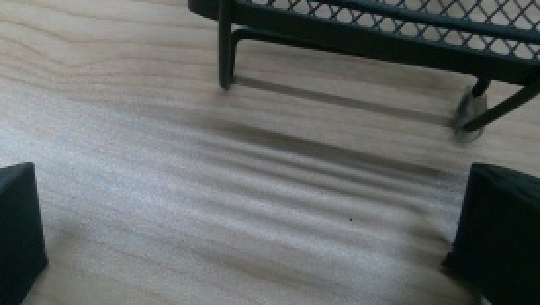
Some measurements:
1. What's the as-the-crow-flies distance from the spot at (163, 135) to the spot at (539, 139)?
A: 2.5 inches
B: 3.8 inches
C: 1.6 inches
B: 3.8 inches
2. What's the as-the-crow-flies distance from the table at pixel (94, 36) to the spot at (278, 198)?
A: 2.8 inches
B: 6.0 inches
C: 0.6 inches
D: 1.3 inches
A: 2.8 inches
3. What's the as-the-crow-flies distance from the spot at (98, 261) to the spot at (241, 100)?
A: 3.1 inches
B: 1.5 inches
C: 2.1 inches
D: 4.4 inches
C: 2.1 inches
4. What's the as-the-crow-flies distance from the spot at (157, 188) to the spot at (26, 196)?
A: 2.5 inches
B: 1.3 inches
B: 1.3 inches
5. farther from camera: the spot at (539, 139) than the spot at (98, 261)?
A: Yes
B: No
A: Yes
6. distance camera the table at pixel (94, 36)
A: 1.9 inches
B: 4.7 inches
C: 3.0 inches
B: 4.7 inches
